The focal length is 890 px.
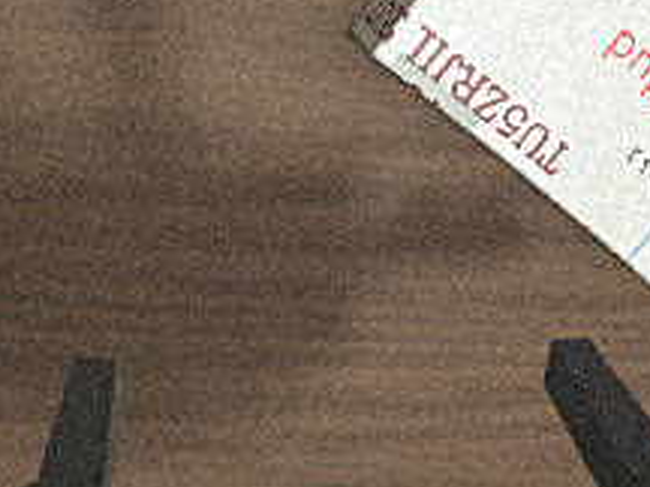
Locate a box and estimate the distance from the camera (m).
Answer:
(639, 7), 0.186 m

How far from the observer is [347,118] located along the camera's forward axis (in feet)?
0.707

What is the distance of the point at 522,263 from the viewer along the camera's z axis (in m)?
0.241

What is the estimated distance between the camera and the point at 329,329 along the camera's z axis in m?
0.242

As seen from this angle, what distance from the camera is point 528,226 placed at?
0.236 metres

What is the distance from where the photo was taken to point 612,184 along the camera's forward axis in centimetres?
20.5
